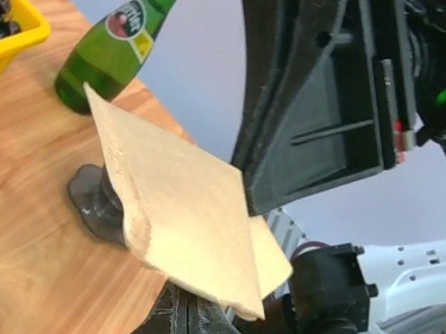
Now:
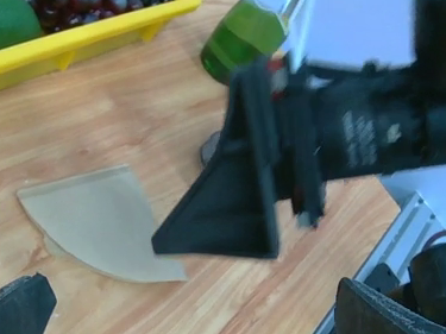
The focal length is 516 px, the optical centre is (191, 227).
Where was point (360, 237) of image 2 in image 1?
hidden
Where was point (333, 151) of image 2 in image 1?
moved
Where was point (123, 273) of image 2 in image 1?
out of view
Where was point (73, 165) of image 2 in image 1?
out of view
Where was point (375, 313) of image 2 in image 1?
on the gripper
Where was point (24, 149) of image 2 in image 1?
out of view
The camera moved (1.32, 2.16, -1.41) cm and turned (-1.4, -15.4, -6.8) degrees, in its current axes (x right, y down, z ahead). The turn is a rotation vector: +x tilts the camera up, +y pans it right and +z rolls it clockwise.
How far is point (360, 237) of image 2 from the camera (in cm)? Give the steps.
Same point in image 1: hidden, so can't triangulate
Depth by eye: about 63.5 cm
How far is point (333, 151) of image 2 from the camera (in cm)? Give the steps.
Same point in image 1: it moved, so can't triangulate
Depth by eye: about 27.7 cm
